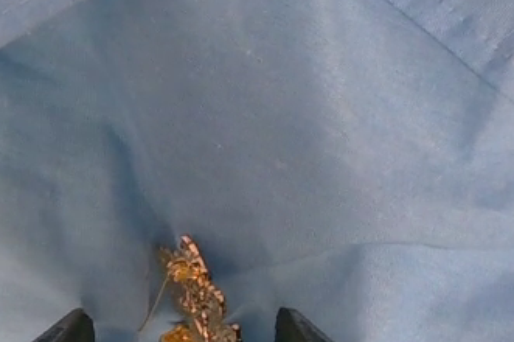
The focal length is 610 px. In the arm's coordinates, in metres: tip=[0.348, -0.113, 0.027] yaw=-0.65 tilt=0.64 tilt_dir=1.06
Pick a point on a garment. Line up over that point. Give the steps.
Garment: pixel (410, 118)
Spot straight below the gripper: (183, 319)
Gap right in the picture ≈ 0.049 m
Gap up in the picture ≈ 0.050 m
Picture right, in the arm's axes = (cos(yaw), sin(yaw)) = (cos(-0.65), sin(-0.65)) = (0.796, -0.605)
Picture up, in the arm's axes = (-sin(yaw), cos(yaw)) = (0.605, 0.796)
Move = gap right * picture right + gap up * picture up = 0.049 * (0.796, -0.605) + 0.050 * (0.605, 0.796) = (0.069, 0.010) m
New position = tip + move = (0.348, -0.113) + (0.069, 0.010) = (0.417, -0.103) m
Distance to move = sqrt(0.069^2 + 0.010^2) = 0.070 m
Lined up to begin with (within 0.02 m)? 0.070 >= 0.02, so no
